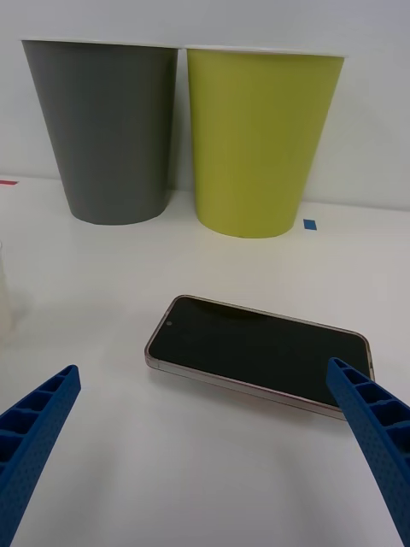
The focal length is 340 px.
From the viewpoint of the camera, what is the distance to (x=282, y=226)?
0.493m

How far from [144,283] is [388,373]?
25.5 cm

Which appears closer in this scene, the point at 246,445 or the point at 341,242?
the point at 246,445

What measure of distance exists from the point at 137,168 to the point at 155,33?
22.2 cm

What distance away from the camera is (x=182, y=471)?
211mm

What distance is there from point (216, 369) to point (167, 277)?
17.8 centimetres

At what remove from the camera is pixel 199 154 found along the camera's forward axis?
1.496 feet

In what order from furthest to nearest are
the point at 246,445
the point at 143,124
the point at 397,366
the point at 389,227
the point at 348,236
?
the point at 389,227
the point at 348,236
the point at 143,124
the point at 397,366
the point at 246,445

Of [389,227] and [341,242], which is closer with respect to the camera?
[341,242]

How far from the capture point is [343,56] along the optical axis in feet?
1.244

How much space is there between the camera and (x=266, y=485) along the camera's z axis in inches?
8.10

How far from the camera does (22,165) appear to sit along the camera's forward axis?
0.659 metres

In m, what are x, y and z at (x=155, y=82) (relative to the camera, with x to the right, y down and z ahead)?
(-0.061, -0.240, 0.415)

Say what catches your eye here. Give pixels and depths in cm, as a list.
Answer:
- black phone (257,346): 25.3 cm
- gray bin (106,138): 42.6 cm
- light green bin (257,146): 40.6 cm

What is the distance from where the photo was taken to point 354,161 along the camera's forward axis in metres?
0.571

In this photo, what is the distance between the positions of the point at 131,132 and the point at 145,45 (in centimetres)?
9.8

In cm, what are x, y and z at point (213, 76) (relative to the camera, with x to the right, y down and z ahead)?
(1.2, -22.3, 37.5)

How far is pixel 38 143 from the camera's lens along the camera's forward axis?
630 millimetres
